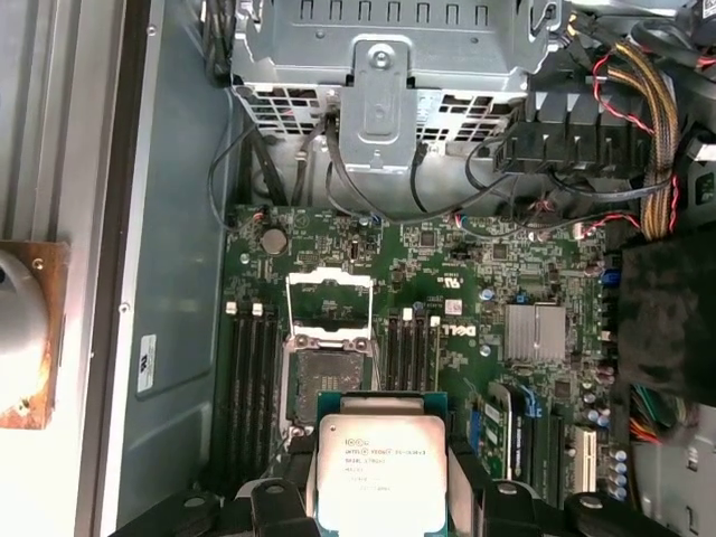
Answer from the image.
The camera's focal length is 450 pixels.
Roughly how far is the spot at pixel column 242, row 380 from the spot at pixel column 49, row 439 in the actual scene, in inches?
I get 7 inches.
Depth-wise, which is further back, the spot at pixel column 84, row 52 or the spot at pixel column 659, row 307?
The spot at pixel column 84, row 52, by depth.
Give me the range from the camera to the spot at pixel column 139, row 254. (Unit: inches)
Roughly 8 inches from the viewpoint.
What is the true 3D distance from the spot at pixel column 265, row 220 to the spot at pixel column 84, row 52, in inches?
My estimate is 9 inches.
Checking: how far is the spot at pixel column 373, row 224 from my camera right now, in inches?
Close to 14 inches.
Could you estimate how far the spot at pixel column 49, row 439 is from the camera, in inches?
Looks like 15 inches.
